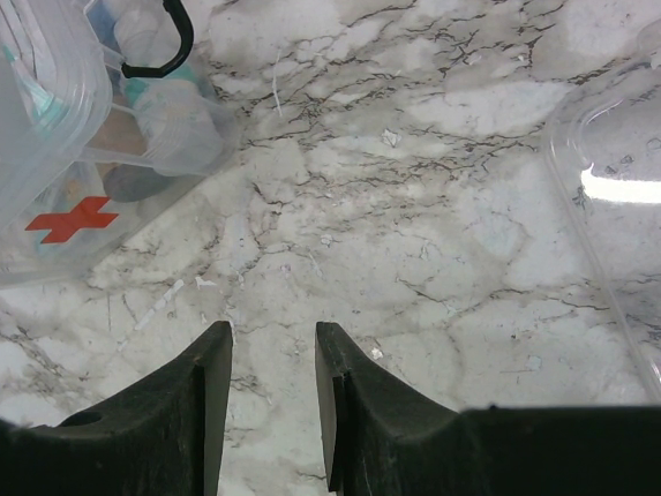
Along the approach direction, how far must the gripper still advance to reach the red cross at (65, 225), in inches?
5.0
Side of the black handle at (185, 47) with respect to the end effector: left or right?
left
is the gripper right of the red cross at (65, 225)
Yes
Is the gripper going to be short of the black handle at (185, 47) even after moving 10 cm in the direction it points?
Yes
